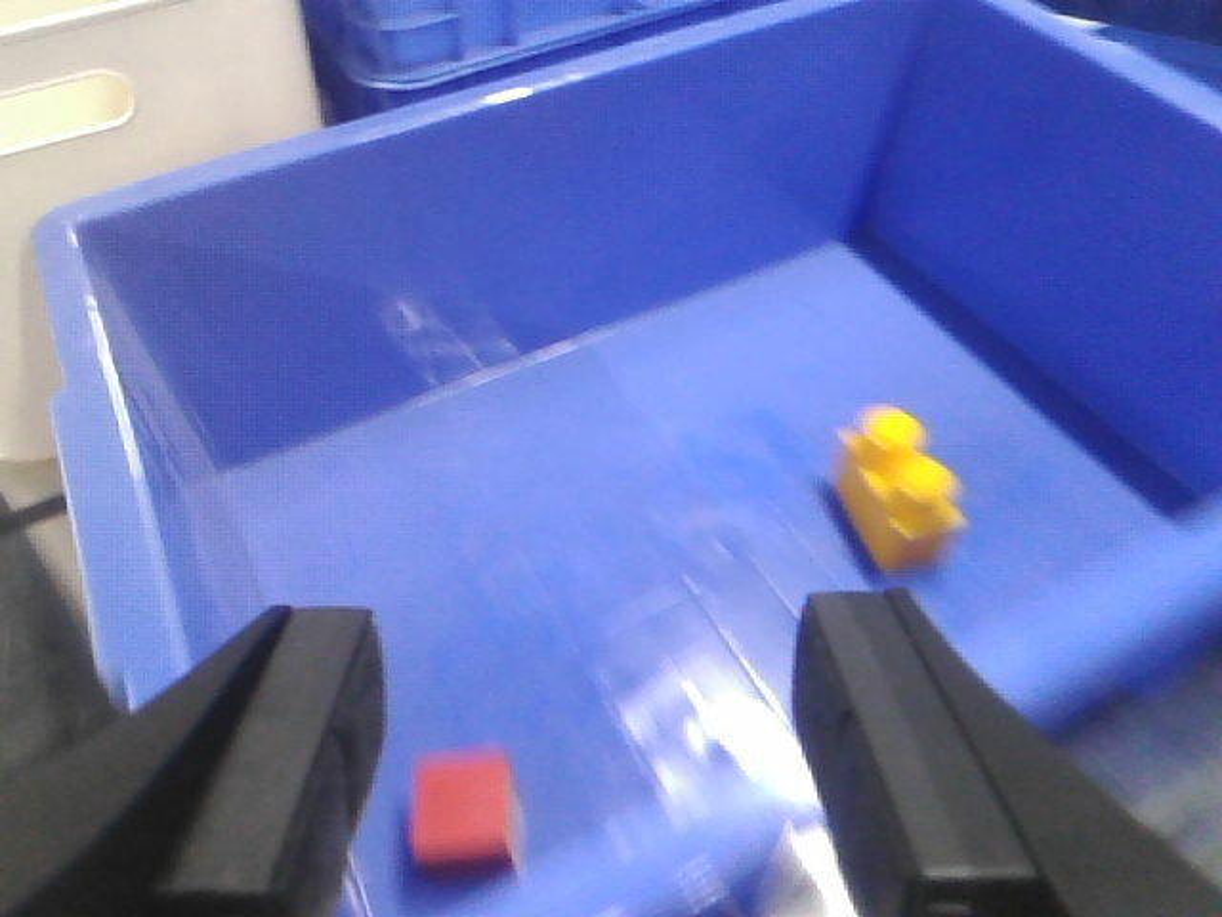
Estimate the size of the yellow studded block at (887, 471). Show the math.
Physical size: about 7.2 cm
Edge pixels: (859, 419), (936, 560)
Apparent size = sqrt((936 - 859)^2 + (560 - 419)^2) = 161 px
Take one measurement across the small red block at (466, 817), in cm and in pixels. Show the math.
Physical size: about 3.8 cm
Edge pixels: (407, 817), (514, 817)
Apparent size = 514 - 407 = 107 px
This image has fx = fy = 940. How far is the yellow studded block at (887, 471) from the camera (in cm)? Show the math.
Depth = focal length * physical size / apparent size = 940 * 7.2 / 161 = 42.0 cm
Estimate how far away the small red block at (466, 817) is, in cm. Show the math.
Depth = focal length * physical size / apparent size = 940 * 3.8 / 107 = 33.4 cm
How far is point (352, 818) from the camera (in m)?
0.101
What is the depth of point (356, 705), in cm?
10.1
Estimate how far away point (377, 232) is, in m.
0.451
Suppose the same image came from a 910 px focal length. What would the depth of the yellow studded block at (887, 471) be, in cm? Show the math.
Depth = focal length * physical size / apparent size = 910 * 7.2 / 161 = 40.7 cm
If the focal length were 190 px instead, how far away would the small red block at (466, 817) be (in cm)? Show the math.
Depth = focal length * physical size / apparent size = 190 * 3.8 / 107 = 6.7 cm
